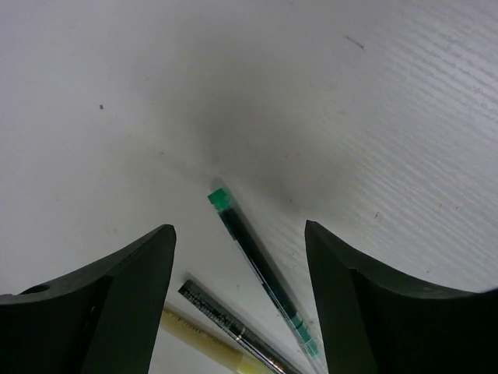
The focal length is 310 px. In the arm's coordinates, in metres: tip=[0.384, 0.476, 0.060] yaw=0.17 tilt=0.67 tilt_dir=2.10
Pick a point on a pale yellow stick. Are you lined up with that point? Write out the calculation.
Pale yellow stick: at (236, 361)
Going straight down, the gripper lands at: (252, 213)
Gap right in the picture ≈ -0.013 m
Gap up in the picture ≈ -0.106 m
Picture right, in the arm's axes = (cos(yaw), sin(yaw)) = (cos(0.17), sin(0.17)) = (0.986, 0.169)
Picture up, in the arm's axes = (-sin(yaw), cos(yaw)) = (-0.169, 0.986)
Move = gap right · picture right + gap up · picture up = -0.013 · (0.986, 0.169) + (-0.106) · (-0.169, 0.986) = (0.005, -0.107) m
Target = tip + move = (0.384, 0.476) + (0.005, -0.107) = (0.389, 0.369) m
Distance to move = √(0.005² + (-0.107)²) = 0.107 m
Lined up (within 0.02 m)? 0.107 ≥ 0.02, so no
